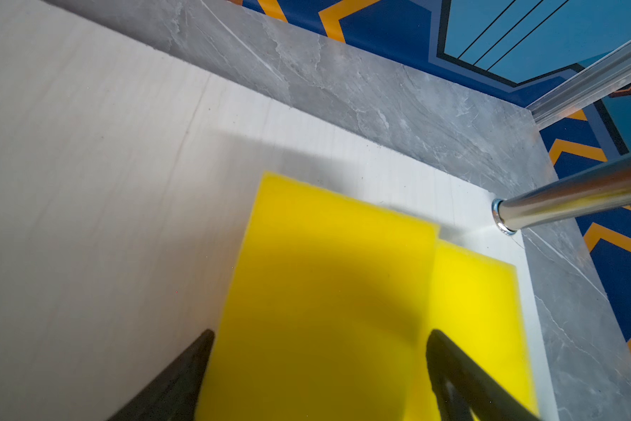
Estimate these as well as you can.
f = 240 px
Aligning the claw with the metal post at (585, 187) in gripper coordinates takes 17.7 centimetres to the right and 2.9 centimetres up.
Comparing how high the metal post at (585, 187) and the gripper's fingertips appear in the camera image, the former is higher.
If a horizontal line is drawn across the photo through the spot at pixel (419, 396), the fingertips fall above it.
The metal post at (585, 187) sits 19.8 centimetres from the gripper's fingertips.
